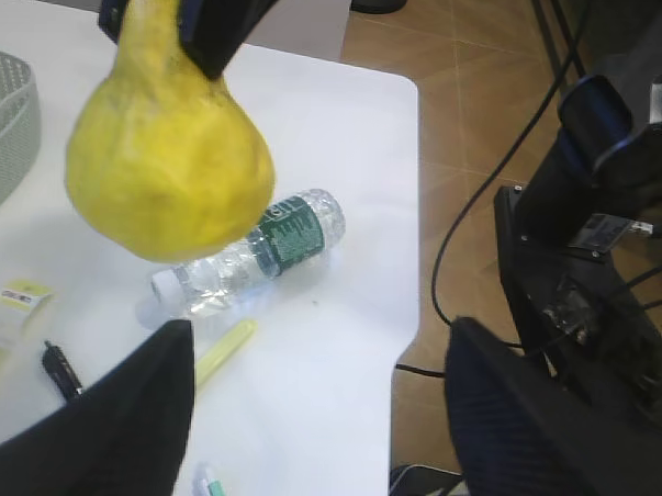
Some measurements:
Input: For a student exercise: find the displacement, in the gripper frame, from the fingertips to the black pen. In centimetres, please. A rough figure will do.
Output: Left: 20 cm, down: 18 cm and forward: 24 cm.
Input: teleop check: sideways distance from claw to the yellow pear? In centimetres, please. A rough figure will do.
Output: Left: 4 cm.
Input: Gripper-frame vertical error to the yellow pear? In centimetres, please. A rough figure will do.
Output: Up: 3 cm.
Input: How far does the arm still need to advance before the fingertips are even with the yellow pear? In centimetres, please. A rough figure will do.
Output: 4 cm.
